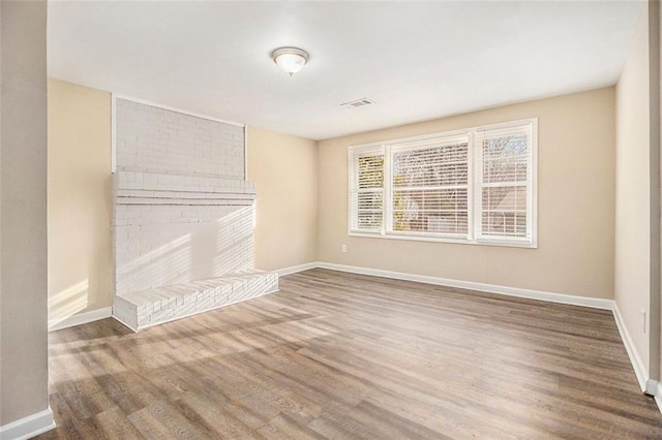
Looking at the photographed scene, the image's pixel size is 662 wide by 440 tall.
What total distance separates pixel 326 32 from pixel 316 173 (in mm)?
4101

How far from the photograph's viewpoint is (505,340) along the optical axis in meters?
2.97

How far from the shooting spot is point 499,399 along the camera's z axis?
2053mm

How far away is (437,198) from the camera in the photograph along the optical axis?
5.12 meters

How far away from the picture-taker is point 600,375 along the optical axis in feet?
7.61

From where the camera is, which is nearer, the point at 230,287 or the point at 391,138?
the point at 230,287

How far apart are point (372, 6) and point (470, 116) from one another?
3005 millimetres

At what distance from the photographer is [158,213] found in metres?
4.04

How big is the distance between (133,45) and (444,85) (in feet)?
9.75

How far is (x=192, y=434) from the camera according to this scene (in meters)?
1.74

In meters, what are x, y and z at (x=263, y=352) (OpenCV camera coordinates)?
(-0.55, 1.09, 2.73)

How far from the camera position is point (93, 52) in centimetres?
280

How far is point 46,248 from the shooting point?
70.9 inches

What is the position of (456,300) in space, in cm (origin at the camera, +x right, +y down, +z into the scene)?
(159, 102, 424)

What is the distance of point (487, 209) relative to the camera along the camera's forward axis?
4.63 metres

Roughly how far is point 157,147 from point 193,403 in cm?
324

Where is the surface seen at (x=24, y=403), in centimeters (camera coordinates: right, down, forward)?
(-158, 94, 172)

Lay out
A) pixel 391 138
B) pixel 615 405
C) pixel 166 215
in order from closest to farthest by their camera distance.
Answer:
pixel 615 405 < pixel 166 215 < pixel 391 138

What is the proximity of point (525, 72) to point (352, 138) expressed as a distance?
3.16m

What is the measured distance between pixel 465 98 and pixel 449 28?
69.8 inches

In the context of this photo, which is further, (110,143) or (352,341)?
(110,143)

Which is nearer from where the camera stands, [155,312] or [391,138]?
[155,312]

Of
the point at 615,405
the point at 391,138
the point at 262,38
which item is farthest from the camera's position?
the point at 391,138
